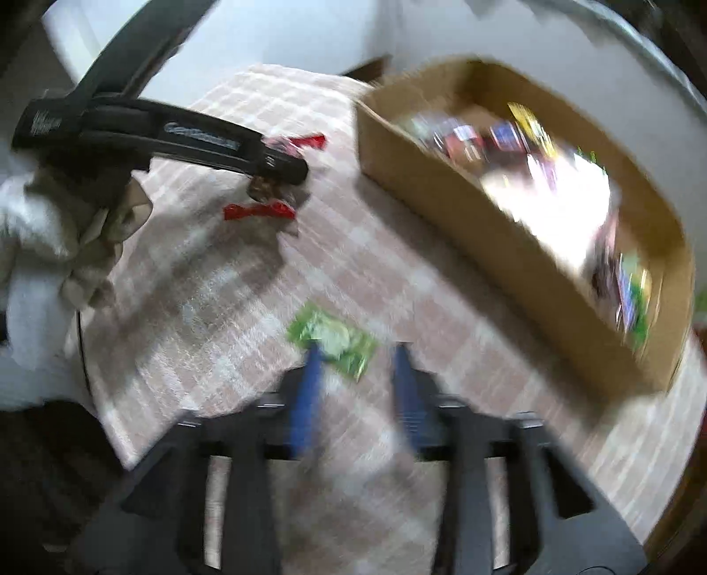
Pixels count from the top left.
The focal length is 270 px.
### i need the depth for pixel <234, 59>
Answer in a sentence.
Pixel <234, 59> sits 30.6 centimeters from the camera.

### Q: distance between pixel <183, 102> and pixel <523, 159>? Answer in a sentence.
Measured in 3D, the distance from pixel <183, 102> to pixel <523, 159> is 45.0 centimeters.

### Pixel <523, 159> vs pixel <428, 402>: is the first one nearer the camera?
No.

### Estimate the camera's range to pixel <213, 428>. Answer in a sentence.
Pixel <213, 428> has a depth from the camera of 6.7 centimeters.

